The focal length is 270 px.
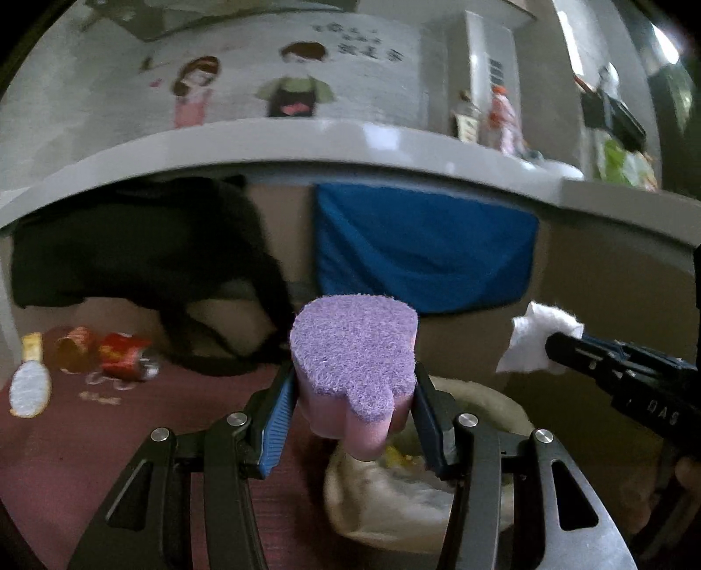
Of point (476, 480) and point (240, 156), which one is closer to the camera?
point (476, 480)

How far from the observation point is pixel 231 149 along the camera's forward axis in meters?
0.259

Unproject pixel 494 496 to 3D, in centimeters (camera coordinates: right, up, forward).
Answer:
(3.4, -4.7, 4.3)

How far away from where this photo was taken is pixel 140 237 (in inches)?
10.61

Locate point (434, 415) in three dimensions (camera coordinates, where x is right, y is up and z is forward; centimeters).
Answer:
(2.7, -3.8, 7.8)

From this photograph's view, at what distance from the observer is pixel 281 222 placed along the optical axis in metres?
0.321

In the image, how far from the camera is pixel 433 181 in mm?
326

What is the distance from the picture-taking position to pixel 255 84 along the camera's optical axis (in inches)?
26.08

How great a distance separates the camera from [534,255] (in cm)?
38.2

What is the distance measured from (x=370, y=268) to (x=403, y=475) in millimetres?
246

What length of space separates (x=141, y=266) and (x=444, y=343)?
46.4 cm

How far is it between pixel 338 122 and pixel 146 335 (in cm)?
42.6

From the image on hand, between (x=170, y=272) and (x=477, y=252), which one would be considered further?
(x=477, y=252)

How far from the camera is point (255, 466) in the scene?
0.061 meters

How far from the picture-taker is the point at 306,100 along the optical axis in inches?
28.05

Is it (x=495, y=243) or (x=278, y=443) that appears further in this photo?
(x=495, y=243)

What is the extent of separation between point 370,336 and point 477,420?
0.193 ft
